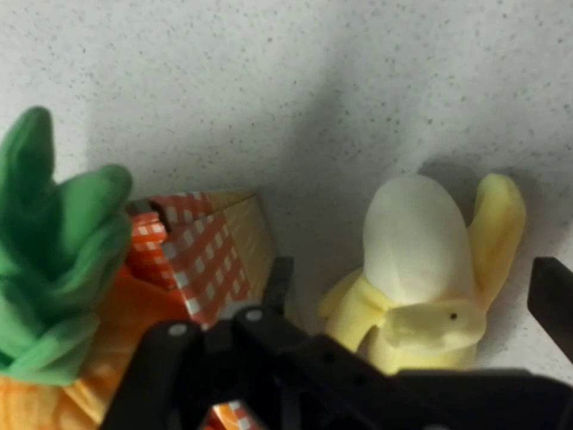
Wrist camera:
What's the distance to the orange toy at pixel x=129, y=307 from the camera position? 6.2 in
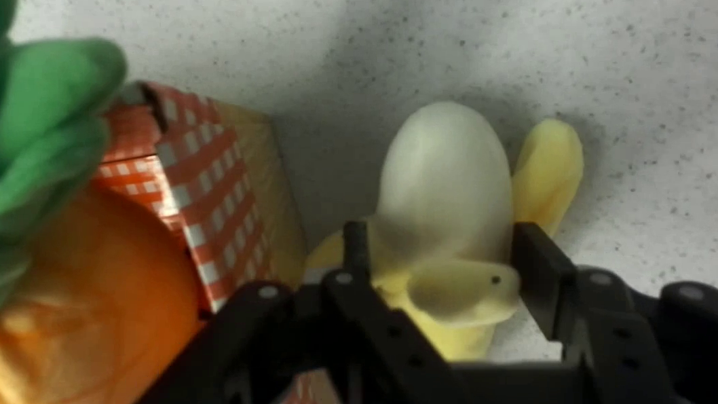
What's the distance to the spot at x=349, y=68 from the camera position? 7.8 in
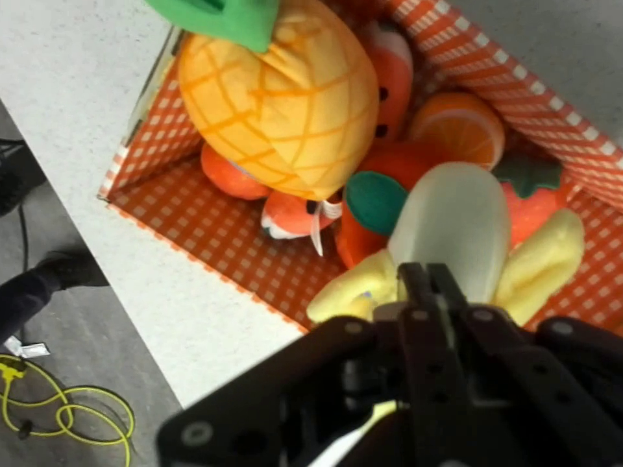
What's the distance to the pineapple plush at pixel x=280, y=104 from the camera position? 7.1 in
